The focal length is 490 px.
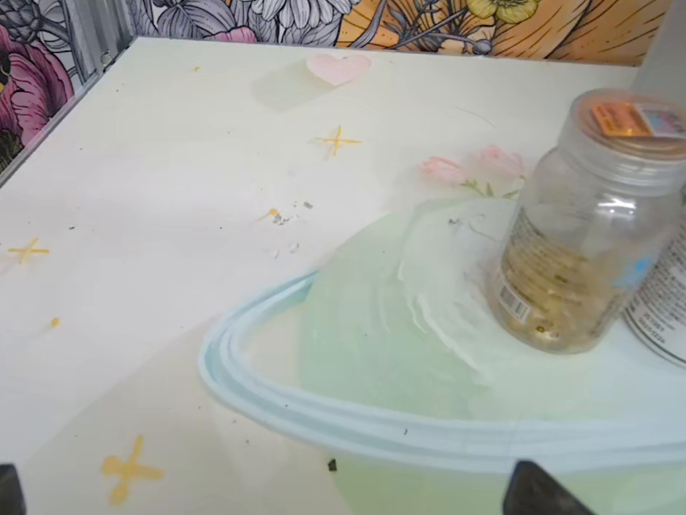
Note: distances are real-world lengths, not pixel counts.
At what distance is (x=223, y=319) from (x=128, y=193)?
4.57 inches

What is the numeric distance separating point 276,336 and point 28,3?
1.110 ft

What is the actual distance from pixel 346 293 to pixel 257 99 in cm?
18.9

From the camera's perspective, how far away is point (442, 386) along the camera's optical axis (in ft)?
0.73

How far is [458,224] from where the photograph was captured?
0.29 meters

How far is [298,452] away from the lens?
0.20 metres

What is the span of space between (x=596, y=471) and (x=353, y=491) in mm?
90

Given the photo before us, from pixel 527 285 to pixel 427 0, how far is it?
0.31 metres

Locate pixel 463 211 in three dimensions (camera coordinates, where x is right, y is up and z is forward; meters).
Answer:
(0.066, 0.026, 0.294)

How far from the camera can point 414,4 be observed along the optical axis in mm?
429

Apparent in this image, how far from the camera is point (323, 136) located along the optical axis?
1.111 feet

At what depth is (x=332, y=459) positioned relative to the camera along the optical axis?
7.82 inches

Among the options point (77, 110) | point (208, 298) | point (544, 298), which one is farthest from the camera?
point (77, 110)

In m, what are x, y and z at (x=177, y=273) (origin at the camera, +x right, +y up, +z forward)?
(-0.089, -0.008, 0.253)

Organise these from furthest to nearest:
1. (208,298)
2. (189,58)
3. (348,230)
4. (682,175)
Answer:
(189,58), (348,230), (208,298), (682,175)

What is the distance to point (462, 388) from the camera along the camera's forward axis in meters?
0.22

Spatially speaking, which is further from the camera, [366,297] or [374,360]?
[366,297]

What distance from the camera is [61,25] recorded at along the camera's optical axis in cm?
39.2

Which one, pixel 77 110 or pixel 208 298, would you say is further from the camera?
pixel 77 110

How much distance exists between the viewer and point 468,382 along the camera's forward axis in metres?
0.22

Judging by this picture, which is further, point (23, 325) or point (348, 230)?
point (348, 230)

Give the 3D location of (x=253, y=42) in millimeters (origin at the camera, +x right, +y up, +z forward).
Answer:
(-90, 200, 466)

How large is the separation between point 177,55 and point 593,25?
35.2 cm
